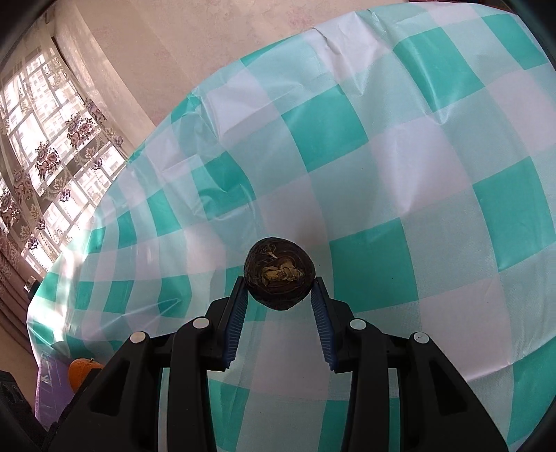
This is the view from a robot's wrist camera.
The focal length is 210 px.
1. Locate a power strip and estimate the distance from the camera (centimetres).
I can't see the power strip here.
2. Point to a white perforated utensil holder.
I don't see any white perforated utensil holder in this image.
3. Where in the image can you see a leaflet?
I don't see a leaflet.
4. From the camera, how far is the dark brown round fruit?
Around 11.0 cm.
